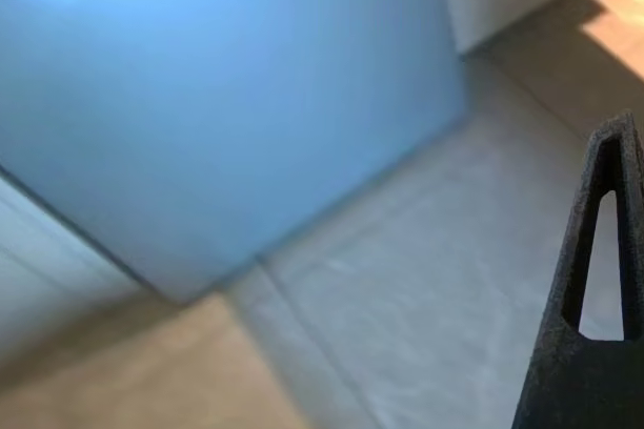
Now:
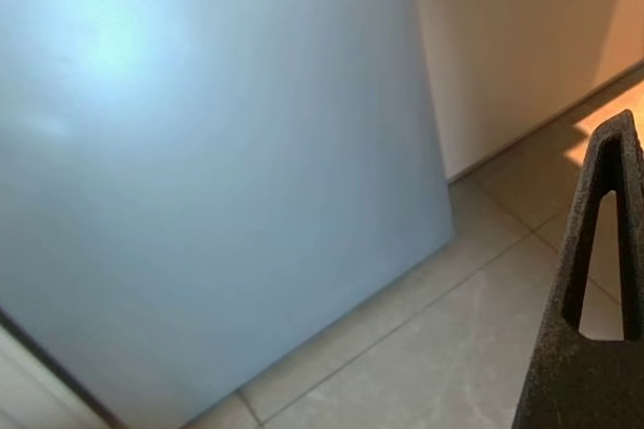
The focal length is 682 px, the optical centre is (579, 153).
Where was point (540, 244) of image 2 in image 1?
[557, 123]
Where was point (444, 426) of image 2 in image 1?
[457, 296]
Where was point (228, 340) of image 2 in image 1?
[246, 210]
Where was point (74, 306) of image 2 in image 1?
[92, 179]
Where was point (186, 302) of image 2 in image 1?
[202, 175]
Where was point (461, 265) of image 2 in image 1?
[473, 141]
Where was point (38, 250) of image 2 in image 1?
[50, 126]
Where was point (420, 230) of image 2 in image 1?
[432, 106]
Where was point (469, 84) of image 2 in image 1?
out of view
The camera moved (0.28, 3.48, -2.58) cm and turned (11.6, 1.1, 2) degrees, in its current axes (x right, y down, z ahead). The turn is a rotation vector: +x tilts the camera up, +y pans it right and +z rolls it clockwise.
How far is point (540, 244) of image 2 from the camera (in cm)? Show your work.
Match in image 1: (557, 123)
Lens distortion: small
With the camera's turn undone = (557, 123) rotated by (-11.6, -1.1, -2) degrees = (545, 263)
Disparity in y = 263 − 244 = 19 px
Pixels from centre = 263 − 153 = 110 px
Depth = (focal length × move down − pixels from centre × move ahead) / disparity = (682 × 3.48 − 110 × (-2.58)) / 19 = (2373.36 − (-283.8)) / 19 = 2657.16 / 19 = 139.9 cm
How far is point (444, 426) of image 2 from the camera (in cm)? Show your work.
Match in image 1: (457, 296)
Lens distortion: small
With the camera's turn undone = (457, 296) rotated by (-11.6, -1.1, -2) degrees = (443, 454)
Disparity in y = 454 − 426 = 28 px
Pixels from centre = 454 − 153 = 301 px
Depth = (focal length × move down − pixels from centre × move ahead) / disparity = (682 × 3.48 − 301 × (-2.58)) / 28 = (2373.36 − (-776.58)) / 28 = 3149.94 / 28 = 112.5 cm
